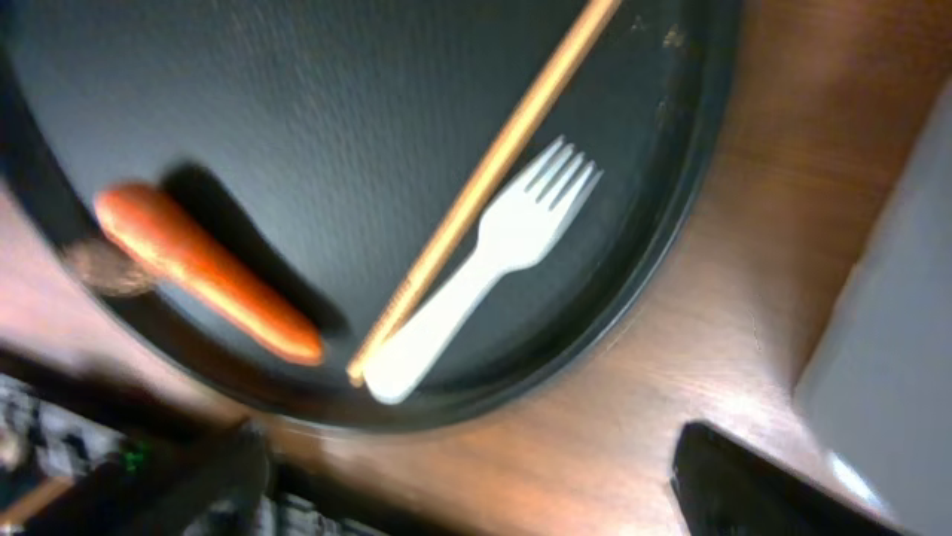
[request] How do I get my jaws over to the round tray seen at column 308, row 113? Need all three directions. In inches, please. A rough figure will do.
[reply] 3 inches left, 2 inches up and 6 inches forward
[request] How do I get my jaws over to the fork seen at column 530, row 213? Need all three directions. In inches, please. A rough figure will do.
[reply] 1 inch right, 0 inches up and 5 inches forward
[request] How do I get my jaws over to the thin wooden stick seen at column 576, row 43? Need all three directions. In inches, please. A rough figure will do.
[reply] 1 inch right, 3 inches up and 5 inches forward
